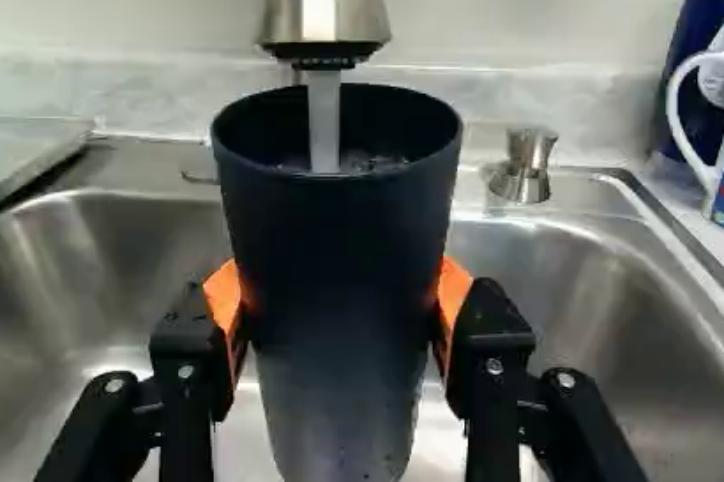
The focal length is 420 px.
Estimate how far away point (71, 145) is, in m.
0.441
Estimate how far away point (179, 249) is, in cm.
41.3
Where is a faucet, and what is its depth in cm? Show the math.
Location: (521, 180)
Endpoints: (517, 202), (526, 127)
Apparent size = √((526 - 517)² + (202 - 127)²) = 76 px
Physical size ≈ 6.6 cm
Depth = focal length × physical size / apparent size = 420 × 6.6 / 76 = 36.5 cm
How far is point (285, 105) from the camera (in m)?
0.147
